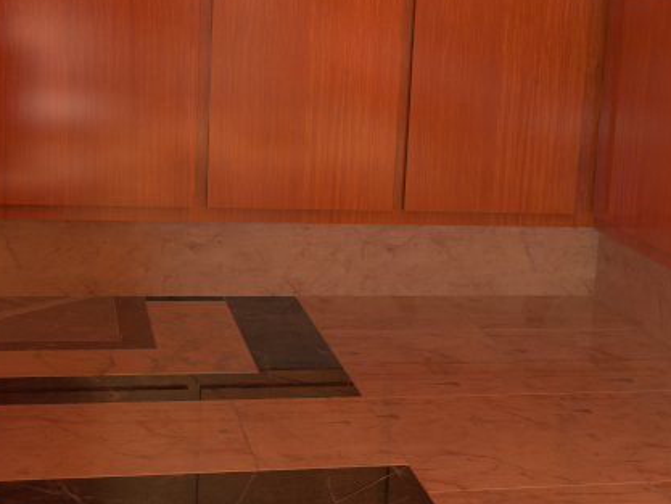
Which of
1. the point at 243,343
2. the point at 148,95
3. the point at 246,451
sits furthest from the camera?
the point at 148,95

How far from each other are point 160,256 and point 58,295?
0.33m

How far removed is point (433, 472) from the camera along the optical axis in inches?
122

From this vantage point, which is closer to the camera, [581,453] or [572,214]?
[581,453]

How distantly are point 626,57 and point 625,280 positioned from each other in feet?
2.39

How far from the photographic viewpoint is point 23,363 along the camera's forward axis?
12.5ft

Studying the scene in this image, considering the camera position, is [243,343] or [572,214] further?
[572,214]

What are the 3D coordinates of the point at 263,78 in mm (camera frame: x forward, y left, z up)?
(4470, 220, 537)

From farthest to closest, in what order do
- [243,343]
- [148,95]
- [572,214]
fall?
[572,214], [148,95], [243,343]

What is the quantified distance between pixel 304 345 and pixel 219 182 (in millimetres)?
697

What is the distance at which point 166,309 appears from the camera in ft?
14.5

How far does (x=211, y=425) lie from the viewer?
3.36 m

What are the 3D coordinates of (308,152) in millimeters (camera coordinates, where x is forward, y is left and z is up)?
(4543, 83, 315)

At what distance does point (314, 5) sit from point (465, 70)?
528mm

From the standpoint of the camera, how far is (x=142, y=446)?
321 cm

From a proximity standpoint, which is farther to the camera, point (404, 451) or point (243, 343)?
point (243, 343)

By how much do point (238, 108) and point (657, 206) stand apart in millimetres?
1322

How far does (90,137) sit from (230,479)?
169cm

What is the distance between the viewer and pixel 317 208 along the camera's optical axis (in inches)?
180

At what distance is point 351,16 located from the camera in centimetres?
448

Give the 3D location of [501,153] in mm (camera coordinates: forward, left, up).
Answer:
(4656, -543, 323)

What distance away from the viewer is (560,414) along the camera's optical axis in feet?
11.6

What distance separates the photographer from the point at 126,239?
14.9 feet
